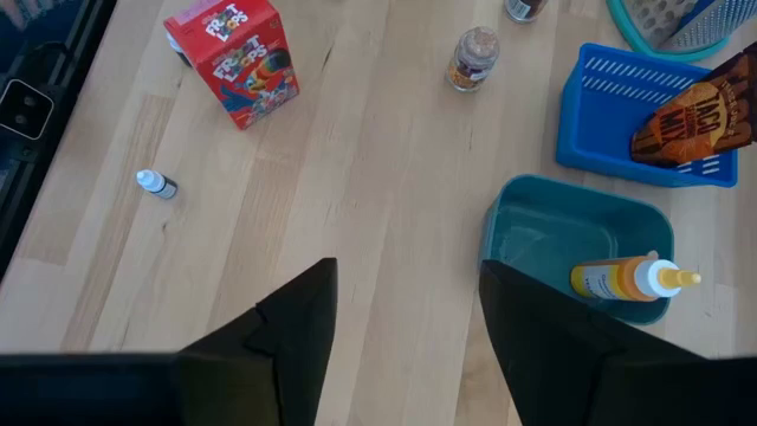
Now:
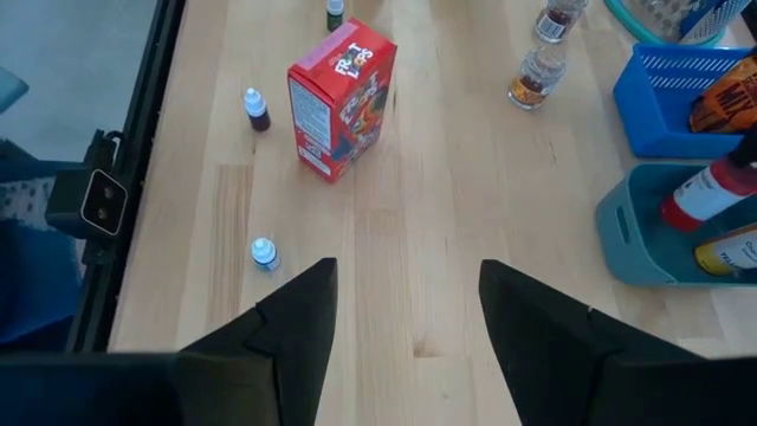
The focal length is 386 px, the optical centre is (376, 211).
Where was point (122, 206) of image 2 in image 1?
[46, 115]
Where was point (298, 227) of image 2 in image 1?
[200, 165]
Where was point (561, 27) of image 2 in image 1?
[526, 7]
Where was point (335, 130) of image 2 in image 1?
[214, 86]
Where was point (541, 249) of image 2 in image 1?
[419, 233]
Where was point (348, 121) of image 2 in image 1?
[232, 78]
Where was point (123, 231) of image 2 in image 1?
[47, 138]
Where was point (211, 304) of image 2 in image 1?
[109, 217]
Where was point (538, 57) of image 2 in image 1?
[469, 41]
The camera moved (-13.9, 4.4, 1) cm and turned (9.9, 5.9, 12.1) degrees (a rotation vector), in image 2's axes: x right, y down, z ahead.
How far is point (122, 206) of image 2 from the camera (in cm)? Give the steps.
Match in image 1: (46, 115)
Lens distortion: small
Corrected for the turn = (46, 115) rotated by (-9.9, -5.9, -12.1) degrees = (-32, 258)
Parallax in x = -32 - 122 = -154 px
Pixels from centre = -32 - 376 = -408 px
Depth = (focal length · move right - pixels from centre · move ahead) / parallax = (386 · (-13.9) - (-408) · 1) / (-154) = (-5365.4 - (-408)) / (-154) = -4957.4 / (-154) = 32.2 cm
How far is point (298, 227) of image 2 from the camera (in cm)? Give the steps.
Match in image 1: (200, 165)
Lens distortion: small
Corrected for the turn = (200, 165) rotated by (-9.9, -5.9, -12.1) degrees = (150, 275)
Parallax in x = 150 - 298 = -148 px
Pixels from centre = 150 - 376 = -226 px
Depth = (focal length · move right - pixels from centre · move ahead) / parallax = (386 · (-13.9) - (-226) · 1) / (-148) = (-5365.4 - (-226)) / (-148) = -5139.4 / (-148) = 34.7 cm
